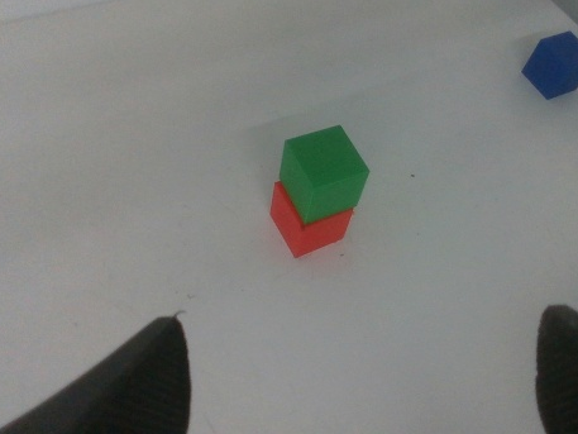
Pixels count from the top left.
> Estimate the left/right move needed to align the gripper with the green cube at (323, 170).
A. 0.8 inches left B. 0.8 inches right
A. 0.8 inches left
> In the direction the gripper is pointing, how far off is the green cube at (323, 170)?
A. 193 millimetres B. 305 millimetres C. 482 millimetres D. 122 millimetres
B. 305 millimetres
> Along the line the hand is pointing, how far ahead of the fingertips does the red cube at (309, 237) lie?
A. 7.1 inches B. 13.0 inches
B. 13.0 inches
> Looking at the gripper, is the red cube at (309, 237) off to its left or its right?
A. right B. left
B. left
